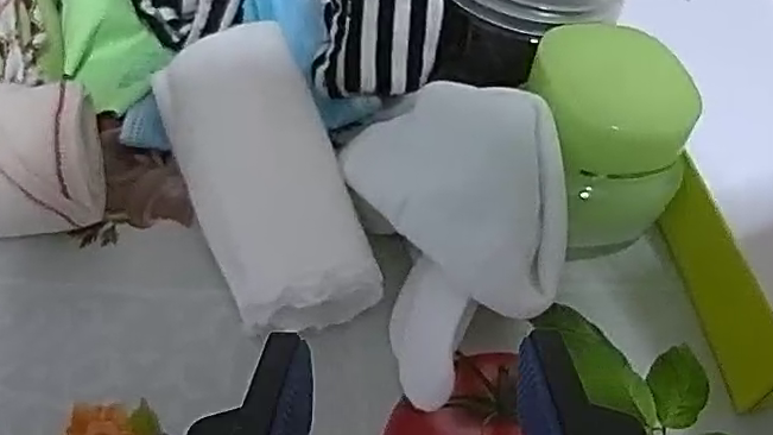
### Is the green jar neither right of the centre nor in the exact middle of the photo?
No

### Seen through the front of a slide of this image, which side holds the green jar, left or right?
Right

